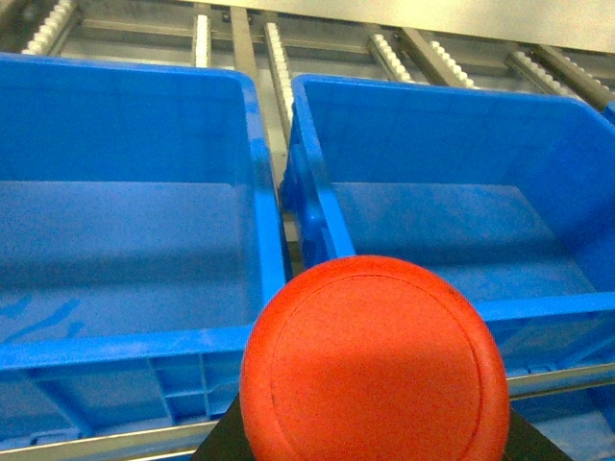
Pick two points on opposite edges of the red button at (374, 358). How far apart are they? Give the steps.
True size ~ 4.3 cm
Endpoints: (243, 358), (501, 358)
Apparent size = 501 - 243 = 258 px
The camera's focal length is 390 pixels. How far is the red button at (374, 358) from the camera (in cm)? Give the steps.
Distance = focal length * true size / apparent size = 390 * 4.3 / 258 = 6.5 cm
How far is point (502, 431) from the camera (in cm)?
6.2
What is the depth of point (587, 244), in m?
0.545
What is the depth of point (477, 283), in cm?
50.5
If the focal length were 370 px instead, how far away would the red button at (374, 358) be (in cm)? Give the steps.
Distance = focal length * true size / apparent size = 370 * 4.3 / 258 = 6.2 cm
